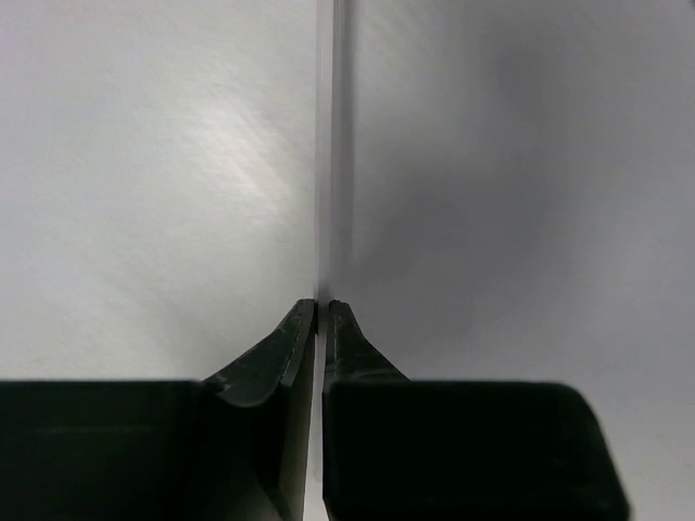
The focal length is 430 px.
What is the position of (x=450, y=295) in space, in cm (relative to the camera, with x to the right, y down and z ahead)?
(4.1, 1.2, 15.9)

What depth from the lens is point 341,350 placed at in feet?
0.32

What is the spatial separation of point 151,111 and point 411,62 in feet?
0.29

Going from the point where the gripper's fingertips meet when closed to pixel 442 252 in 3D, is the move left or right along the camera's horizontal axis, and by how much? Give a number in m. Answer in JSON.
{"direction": "right", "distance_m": 0.042}

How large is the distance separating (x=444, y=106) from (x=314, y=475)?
165 mm

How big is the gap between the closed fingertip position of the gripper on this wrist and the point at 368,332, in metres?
0.03

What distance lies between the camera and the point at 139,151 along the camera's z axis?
14.8 centimetres

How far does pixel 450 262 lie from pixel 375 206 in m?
0.03

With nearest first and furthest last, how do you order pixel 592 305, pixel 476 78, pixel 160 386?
1. pixel 160 386
2. pixel 476 78
3. pixel 592 305

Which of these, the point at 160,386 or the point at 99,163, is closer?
the point at 160,386

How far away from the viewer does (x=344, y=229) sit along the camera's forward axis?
15.3 centimetres

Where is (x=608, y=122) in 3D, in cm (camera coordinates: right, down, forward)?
(8.6, -4.5, 13.4)

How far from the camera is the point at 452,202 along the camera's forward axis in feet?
0.48

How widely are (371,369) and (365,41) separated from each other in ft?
0.33

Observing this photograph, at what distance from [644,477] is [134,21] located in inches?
10.39

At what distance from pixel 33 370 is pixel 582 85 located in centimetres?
24.0

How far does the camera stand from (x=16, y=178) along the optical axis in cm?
15.4

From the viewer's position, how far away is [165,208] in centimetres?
15.5

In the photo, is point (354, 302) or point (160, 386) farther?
point (354, 302)

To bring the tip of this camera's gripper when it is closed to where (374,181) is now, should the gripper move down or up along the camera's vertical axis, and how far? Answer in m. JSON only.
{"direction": "up", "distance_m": 0.045}

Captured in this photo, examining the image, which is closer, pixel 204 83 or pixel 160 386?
pixel 160 386

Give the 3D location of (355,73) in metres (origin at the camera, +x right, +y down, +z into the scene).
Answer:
(0.005, -0.061, 0.135)

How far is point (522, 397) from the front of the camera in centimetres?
3.4

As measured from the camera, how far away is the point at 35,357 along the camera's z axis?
182mm

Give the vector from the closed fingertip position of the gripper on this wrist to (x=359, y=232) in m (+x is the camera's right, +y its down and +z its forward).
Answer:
(0.013, -0.028, 0.003)

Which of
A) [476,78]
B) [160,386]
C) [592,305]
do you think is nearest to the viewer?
[160,386]

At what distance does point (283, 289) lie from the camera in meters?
0.16
